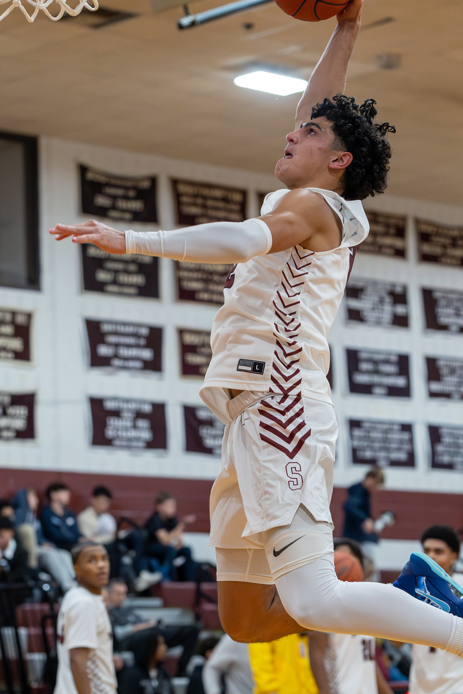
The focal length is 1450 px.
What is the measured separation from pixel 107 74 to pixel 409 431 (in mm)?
7036

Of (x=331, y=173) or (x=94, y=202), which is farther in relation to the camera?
(x=94, y=202)

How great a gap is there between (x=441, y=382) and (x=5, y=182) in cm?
674

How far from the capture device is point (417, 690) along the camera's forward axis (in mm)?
8808

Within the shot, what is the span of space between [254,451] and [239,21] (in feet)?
30.7

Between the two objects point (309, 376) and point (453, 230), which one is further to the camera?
point (453, 230)

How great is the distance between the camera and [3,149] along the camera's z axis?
1645cm

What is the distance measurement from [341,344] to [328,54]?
543 inches

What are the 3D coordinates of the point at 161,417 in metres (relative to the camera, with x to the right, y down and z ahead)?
(-0.83, 0.83, 17.22)

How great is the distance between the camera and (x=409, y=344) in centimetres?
1943

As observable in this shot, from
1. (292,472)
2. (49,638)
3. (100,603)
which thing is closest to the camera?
(292,472)

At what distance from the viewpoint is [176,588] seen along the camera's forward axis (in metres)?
14.7

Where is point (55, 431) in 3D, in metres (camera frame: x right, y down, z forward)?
(-1.99, 0.95, 16.34)

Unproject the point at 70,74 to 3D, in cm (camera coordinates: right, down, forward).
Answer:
(-162, -274, 1456)

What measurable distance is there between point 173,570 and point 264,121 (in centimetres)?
505

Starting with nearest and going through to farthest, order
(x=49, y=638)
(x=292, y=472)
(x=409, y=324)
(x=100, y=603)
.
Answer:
(x=292, y=472)
(x=100, y=603)
(x=49, y=638)
(x=409, y=324)

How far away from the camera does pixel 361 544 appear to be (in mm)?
16683

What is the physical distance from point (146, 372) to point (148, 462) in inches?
42.3

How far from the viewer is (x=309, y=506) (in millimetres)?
4512

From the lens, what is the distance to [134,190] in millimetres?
17376

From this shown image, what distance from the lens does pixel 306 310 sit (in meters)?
4.75

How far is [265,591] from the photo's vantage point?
4673mm
